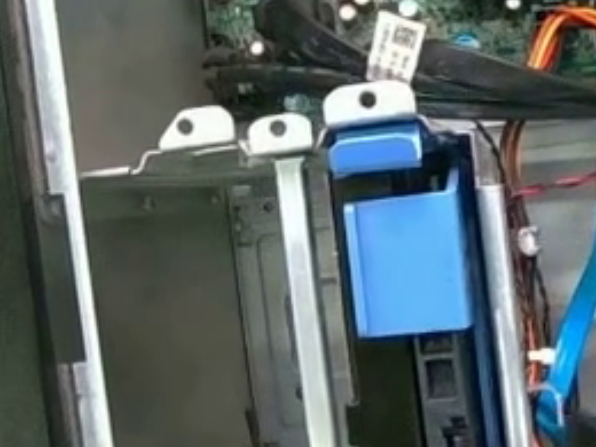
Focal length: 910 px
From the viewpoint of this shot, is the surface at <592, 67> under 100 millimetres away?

No.

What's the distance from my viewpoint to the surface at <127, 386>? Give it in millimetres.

237 millimetres.

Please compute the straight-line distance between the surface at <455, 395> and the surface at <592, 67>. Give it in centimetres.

15.1 centimetres.

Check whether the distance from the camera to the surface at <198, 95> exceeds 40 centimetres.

No.

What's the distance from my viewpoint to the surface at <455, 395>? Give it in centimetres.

17.6 centimetres.

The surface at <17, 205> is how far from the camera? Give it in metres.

0.173 metres.

